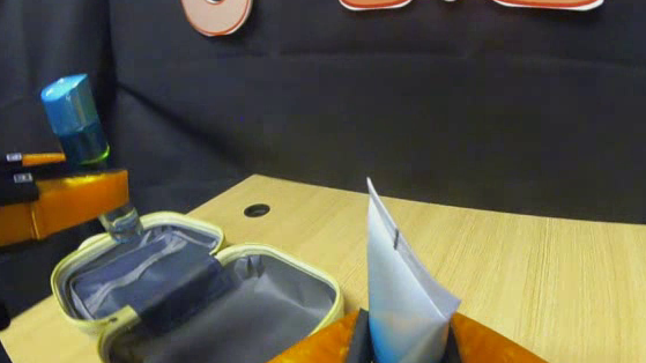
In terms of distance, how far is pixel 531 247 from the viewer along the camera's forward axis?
19.80 inches

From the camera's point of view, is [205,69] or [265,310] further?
[205,69]

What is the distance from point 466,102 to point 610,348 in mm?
432

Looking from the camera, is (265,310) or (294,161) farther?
(294,161)

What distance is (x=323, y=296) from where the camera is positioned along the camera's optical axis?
446 mm

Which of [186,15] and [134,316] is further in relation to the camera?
[186,15]

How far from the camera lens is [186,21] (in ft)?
2.291

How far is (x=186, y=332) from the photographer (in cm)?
42.9

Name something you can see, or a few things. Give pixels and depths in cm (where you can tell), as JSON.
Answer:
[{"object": "wooden table", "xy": [578, 291], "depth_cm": 39.6}, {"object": "bottle", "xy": [76, 125]}]

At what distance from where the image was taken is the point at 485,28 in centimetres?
41.0

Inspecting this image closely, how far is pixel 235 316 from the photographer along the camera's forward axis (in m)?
0.468

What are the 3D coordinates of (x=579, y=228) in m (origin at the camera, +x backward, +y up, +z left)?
(-0.512, -0.099, -0.420)

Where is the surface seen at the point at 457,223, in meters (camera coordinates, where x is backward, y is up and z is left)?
(-0.604, -0.085, -0.225)

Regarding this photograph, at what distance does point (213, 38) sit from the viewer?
2.230ft

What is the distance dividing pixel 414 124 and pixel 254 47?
33.1 centimetres

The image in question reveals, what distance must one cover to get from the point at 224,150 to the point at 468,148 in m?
0.564

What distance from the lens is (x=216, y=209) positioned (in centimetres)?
78.3

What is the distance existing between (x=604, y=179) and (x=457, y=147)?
246 mm
